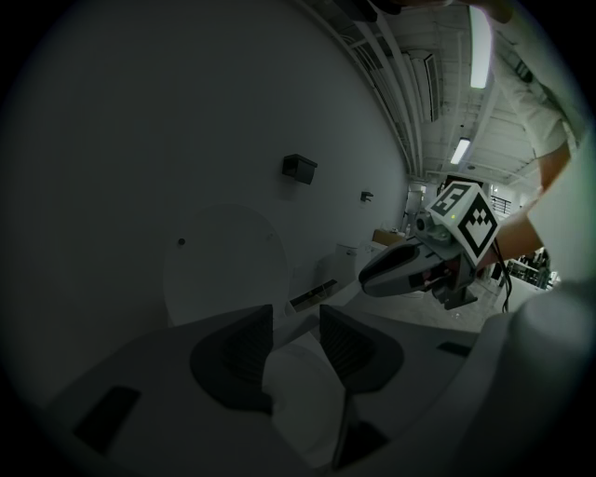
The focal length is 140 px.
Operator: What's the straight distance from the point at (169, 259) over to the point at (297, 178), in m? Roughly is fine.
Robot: About 0.65 m
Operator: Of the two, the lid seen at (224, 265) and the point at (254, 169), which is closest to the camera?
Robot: The lid seen at (224, 265)
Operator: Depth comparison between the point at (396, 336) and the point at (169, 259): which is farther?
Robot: The point at (169, 259)
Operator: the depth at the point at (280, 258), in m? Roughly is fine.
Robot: About 0.47 m
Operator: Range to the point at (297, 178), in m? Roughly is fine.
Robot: About 0.70 m
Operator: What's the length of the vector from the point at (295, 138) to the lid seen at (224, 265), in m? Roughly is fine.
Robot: About 0.77 m
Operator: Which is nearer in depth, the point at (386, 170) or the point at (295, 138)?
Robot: The point at (295, 138)
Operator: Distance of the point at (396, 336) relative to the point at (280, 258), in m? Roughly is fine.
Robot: About 0.43 m
